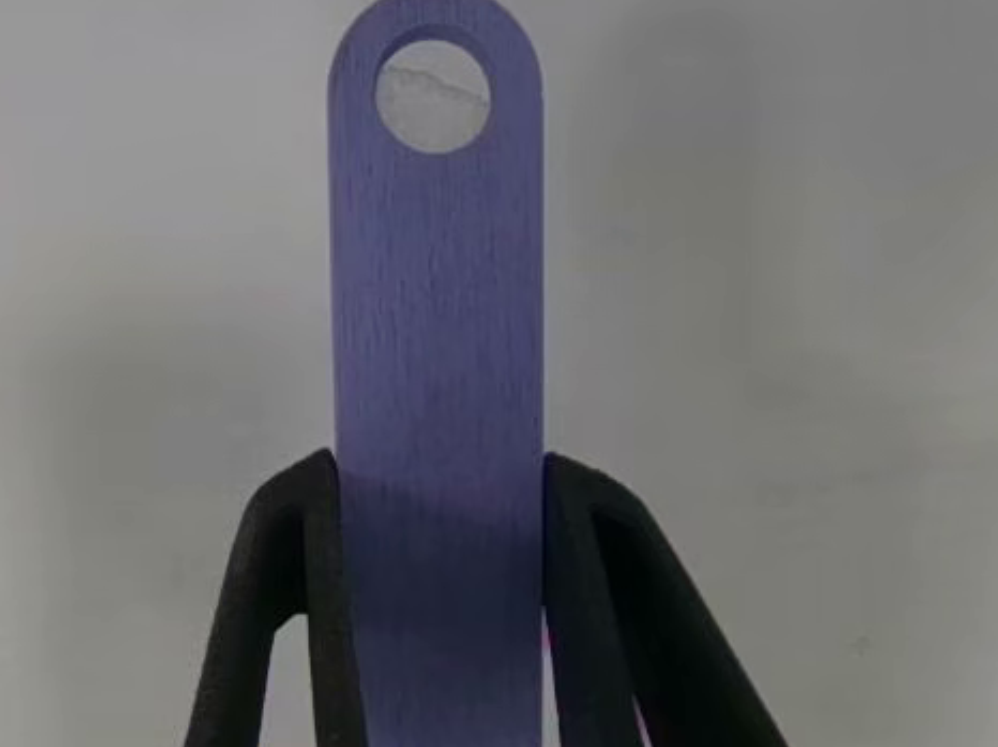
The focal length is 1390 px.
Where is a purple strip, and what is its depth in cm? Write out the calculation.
Pixel: (431, 210)
Opposite edges: (344, 487), (541, 486)
Size in the image = √((541 − 344)² + (487 − 486)²) = 197 px
True size ≈ 1.8 cm
Depth = focal length × true size / size in the image = 1390 × 1.8 / 197 = 12.7 cm
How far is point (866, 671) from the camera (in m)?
0.16
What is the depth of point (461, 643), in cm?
12.8
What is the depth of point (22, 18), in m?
0.15
